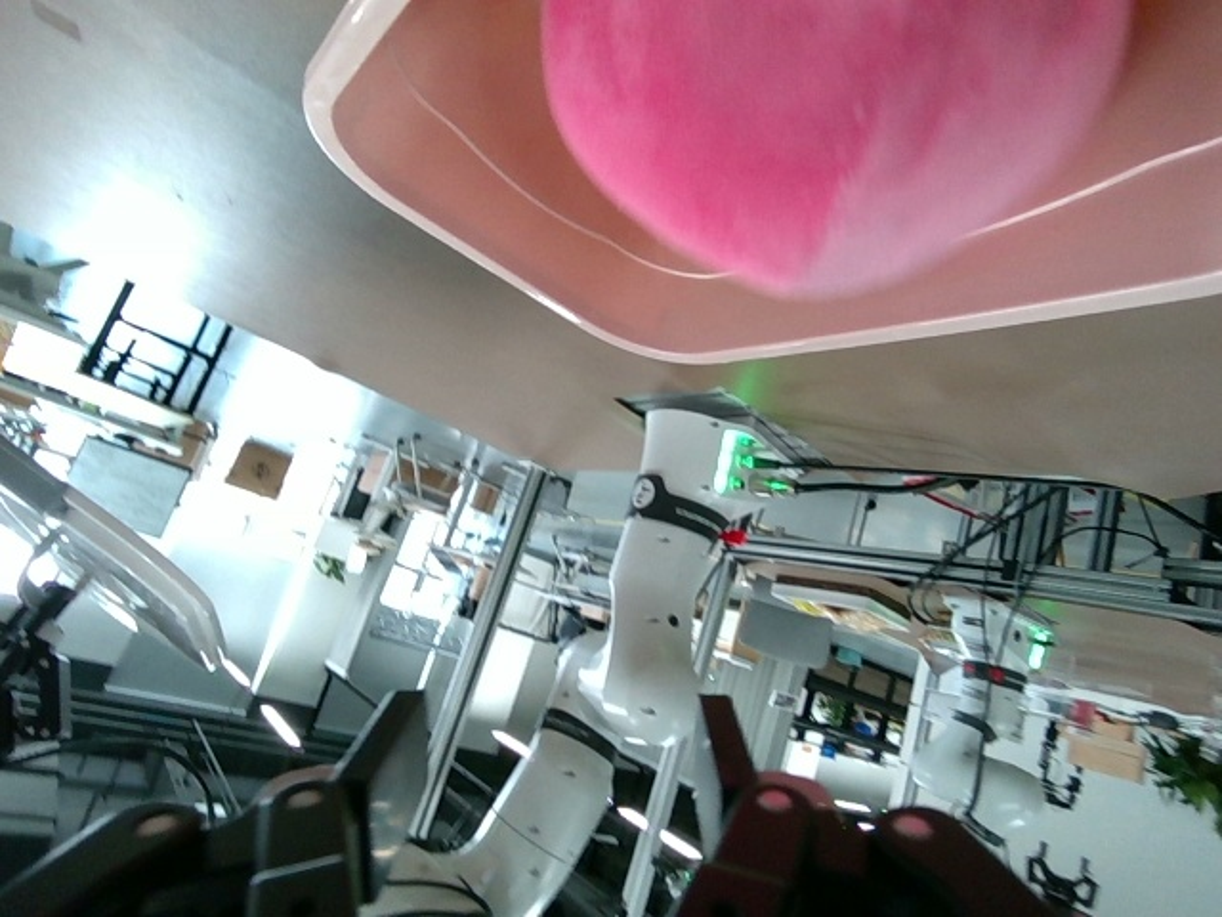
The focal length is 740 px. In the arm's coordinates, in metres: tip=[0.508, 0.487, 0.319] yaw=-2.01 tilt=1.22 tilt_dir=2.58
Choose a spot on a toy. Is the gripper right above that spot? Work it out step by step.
Toy: pixel (839, 136)
Spot straight below the gripper: above the image
Error right in the image ≈ 0.031 m
Error up in the image ≈ -0.068 m
Image right, in the arm's axes = (cos(yaw), sin(yaw)) = (cos(-2.01), sin(-2.01)) = (-0.425, -0.905)
Image up, in the arm's axes = (-sin(yaw), cos(yaw)) = (0.905, -0.425)
Move = error right * image right + error up * image up = 0.031 * (-0.425, -0.905) + (-0.068) * (0.905, -0.425) = (-0.075, 0.001) m
Goal = tip + move = (0.508, 0.487) + (-0.075, 0.001) = (0.433, 0.488) m
Distance to move = sqrt((-0.075)^2 + 0.001^2) = 0.075 m
Lined up (within 0.02 m)? 0.075 >= 0.02, so no
